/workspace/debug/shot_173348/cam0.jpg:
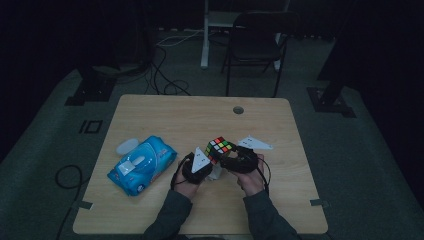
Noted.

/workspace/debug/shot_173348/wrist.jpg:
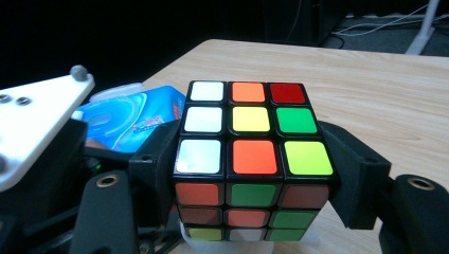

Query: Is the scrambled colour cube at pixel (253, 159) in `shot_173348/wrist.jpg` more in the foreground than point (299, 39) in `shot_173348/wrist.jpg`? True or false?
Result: True
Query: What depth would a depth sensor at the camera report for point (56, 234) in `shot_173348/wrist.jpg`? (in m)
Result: Approximately 0.064 metres
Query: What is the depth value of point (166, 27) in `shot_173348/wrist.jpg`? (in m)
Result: Approximately 1.035 metres
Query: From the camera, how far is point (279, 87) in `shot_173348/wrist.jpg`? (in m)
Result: Approximately 0.116 metres
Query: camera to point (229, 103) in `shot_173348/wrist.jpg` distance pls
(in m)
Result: Approximately 0.102 metres
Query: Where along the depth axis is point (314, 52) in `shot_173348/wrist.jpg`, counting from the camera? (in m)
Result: Approximately 0.450 metres
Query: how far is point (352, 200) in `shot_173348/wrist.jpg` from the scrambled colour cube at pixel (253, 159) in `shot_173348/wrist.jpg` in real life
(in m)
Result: Approximately 0.033 metres
